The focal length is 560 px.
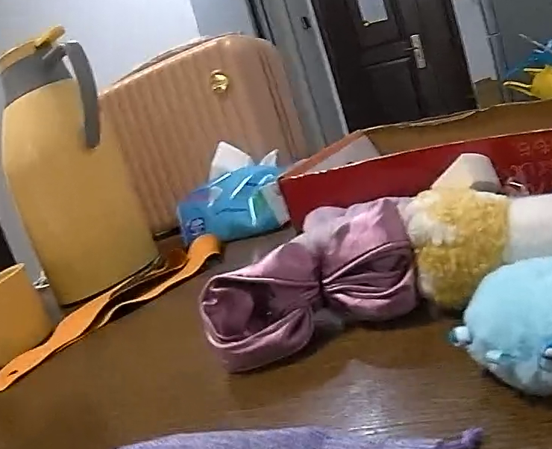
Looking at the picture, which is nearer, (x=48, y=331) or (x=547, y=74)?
(x=48, y=331)

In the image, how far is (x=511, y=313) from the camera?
0.195 m

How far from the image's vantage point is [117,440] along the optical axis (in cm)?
27.6

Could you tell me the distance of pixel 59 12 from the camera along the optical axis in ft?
10.333

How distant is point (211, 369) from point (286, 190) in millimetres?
166

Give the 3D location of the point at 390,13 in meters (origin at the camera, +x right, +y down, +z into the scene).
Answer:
(0.907, -1.914, 4.643)

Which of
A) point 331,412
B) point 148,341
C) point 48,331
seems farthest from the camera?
point 48,331

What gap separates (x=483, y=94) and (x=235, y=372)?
14.964 ft

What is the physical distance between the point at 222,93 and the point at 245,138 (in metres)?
0.067

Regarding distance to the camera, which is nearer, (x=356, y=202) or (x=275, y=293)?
(x=275, y=293)

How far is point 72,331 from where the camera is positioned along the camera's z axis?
1.630 ft

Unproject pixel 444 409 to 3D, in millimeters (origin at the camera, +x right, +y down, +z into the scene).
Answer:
(67, 73, 206)

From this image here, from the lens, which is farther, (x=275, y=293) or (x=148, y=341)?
(x=148, y=341)

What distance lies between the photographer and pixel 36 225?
0.609m

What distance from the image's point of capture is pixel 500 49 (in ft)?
9.444

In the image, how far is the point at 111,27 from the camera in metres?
3.069

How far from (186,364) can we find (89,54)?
3.244m

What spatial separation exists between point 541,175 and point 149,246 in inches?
17.92

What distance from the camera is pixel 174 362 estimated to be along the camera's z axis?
0.349 m

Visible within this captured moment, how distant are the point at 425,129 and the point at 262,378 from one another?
39.7 cm

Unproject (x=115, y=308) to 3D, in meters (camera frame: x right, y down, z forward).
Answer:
(-0.151, 0.071, 0.503)

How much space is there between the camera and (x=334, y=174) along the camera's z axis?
0.413 meters

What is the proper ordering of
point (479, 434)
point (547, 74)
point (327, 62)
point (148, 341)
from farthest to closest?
1. point (327, 62)
2. point (547, 74)
3. point (148, 341)
4. point (479, 434)
